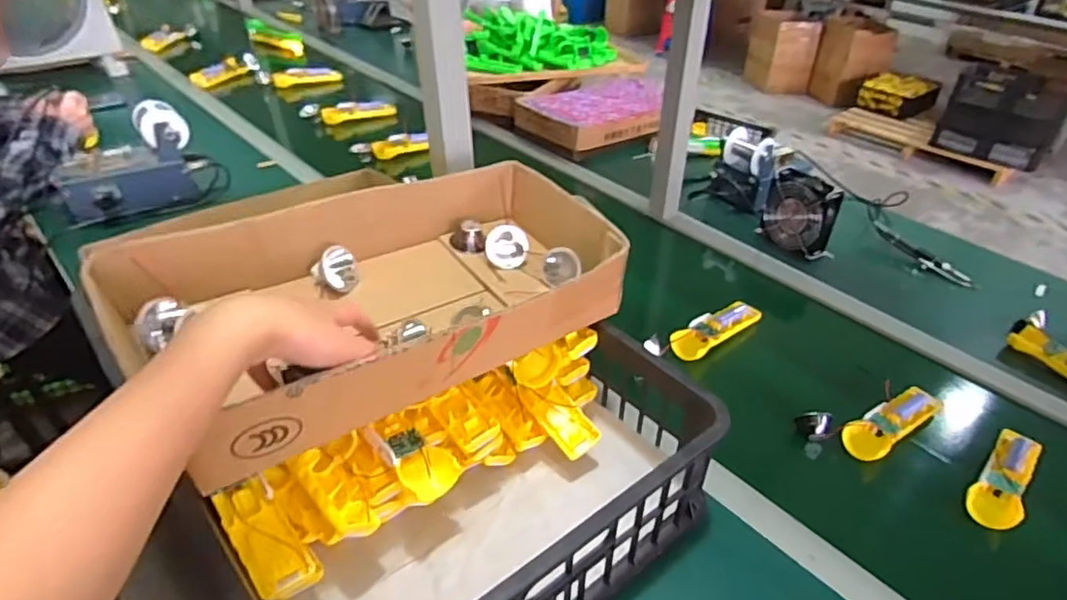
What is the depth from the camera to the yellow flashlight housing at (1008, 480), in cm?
69.2
